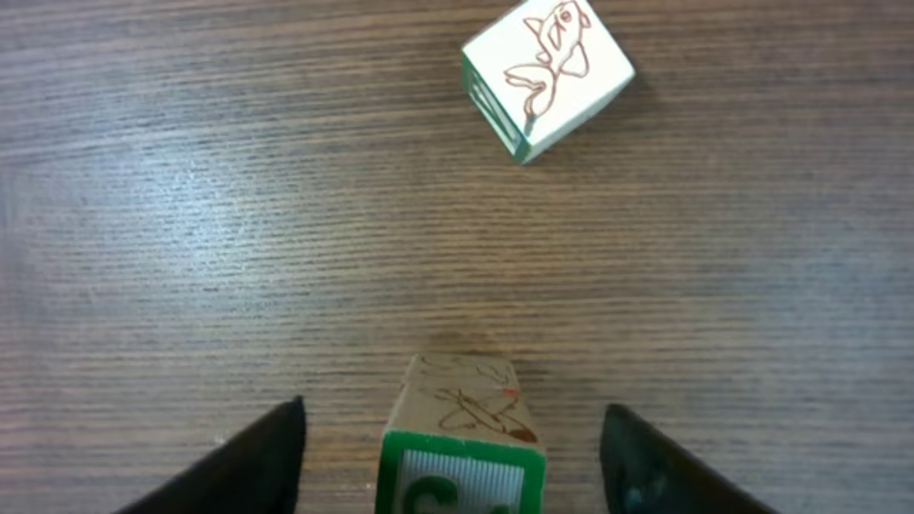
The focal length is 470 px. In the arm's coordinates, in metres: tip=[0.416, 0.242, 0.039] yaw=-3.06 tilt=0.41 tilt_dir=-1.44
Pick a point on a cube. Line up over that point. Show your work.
Cube: at (461, 466)
Going straight down, the gripper lands at: (451, 425)
Error right in the picture ≈ 0.002 m
Error up in the picture ≈ -0.003 m
Picture right, in the arm's axes = (cos(yaw), sin(yaw)) = (cos(-3.06), sin(-3.06)) = (-0.997, -0.082)
Picture up, in the arm's axes = (-sin(yaw), cos(yaw)) = (0.082, -0.997)
Move = error right × picture right + error up × picture up = 0.002 × (-0.997, -0.082) + (-0.003) × (0.082, -0.997) = (-0.002, 0.003) m
New position = tip + move = (0.416, 0.242) + (-0.002, 0.003) = (0.414, 0.245) m
Distance to move = √((-0.002)² + 0.003²) = 0.004 m
Lined up to begin with (within 0.02 m)? 0.004 < 0.02, so yes
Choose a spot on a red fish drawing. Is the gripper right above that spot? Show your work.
Red fish drawing: at (560, 29)
Going straight down, the gripper lands at: (451, 425)
Error right in the picture ≈ 0.025 m
Error up in the picture ≈ 0.088 m
Picture right, in the arm's axes = (cos(yaw), sin(yaw)) = (cos(-3.06), sin(-3.06)) = (-0.997, -0.082)
Picture up, in the arm's axes = (-sin(yaw), cos(yaw)) = (0.082, -0.997)
Move = error right × picture right + error up × picture up = 0.025 × (-0.997, -0.082) + 0.088 × (0.082, -0.997) = (-0.018, -0.090) m
New position = tip + move = (0.416, 0.242) + (-0.018, -0.090) = (0.398, 0.152) m
Distance to move = √((-0.018)² + (-0.090)²) = 0.092 m
Lined up (within 0.02 m)? 0.092 ≥ 0.02, so no
